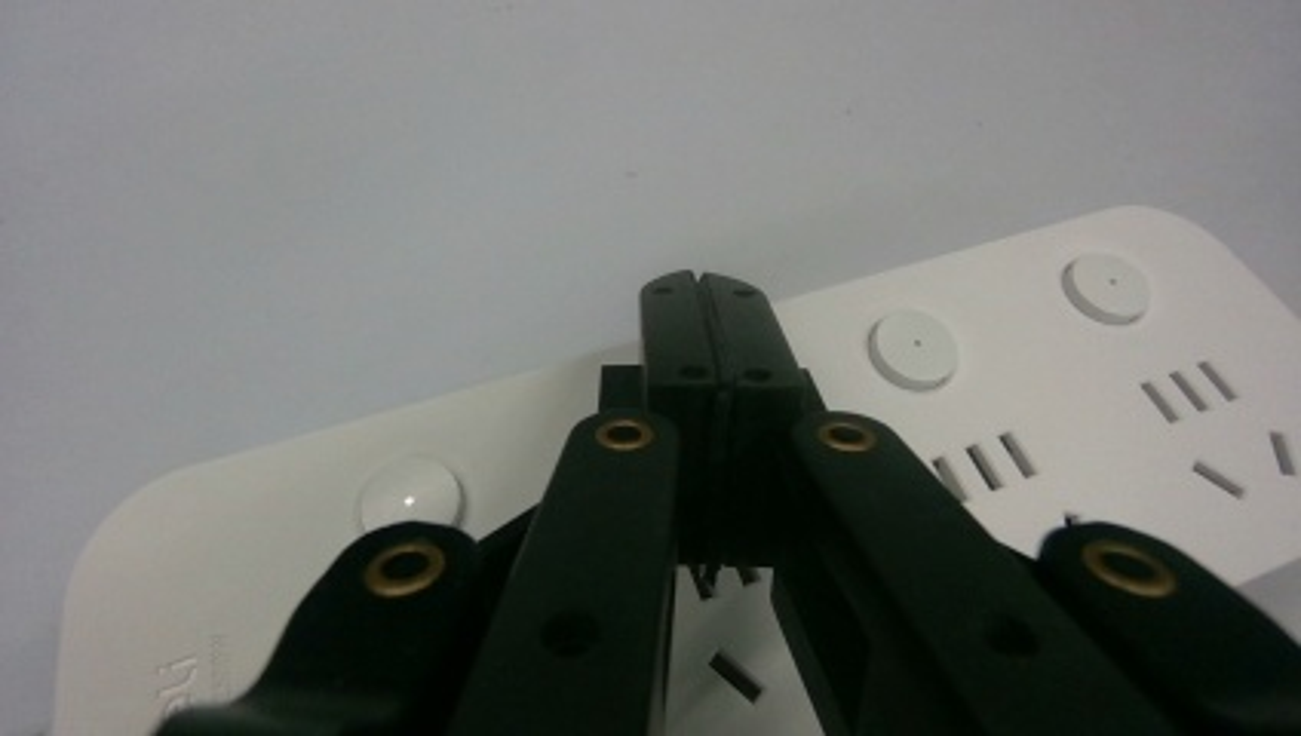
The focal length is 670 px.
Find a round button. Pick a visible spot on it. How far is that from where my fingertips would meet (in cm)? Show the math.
Where the fingertips would meet: at (680, 339), depth ≈ 10.8 cm
Round button: at (909, 345), depth ≈ 11.4 cm
Forward = object depth - fingertip depth = 11.4 - 10.8 = 0.6 cm
Right of the fingertips ≈ 4.0 cm
Down from the fingertips ≈ 0.1 cm
Total distance = √(forward² + right² + down²) = √(0.6² + 4.0² + 0.1²) = 4.0 cm
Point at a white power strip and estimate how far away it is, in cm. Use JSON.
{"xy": [1072, 357], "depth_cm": 11.7}
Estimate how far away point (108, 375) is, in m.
0.139
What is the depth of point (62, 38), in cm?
19.3
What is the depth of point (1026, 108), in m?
0.195
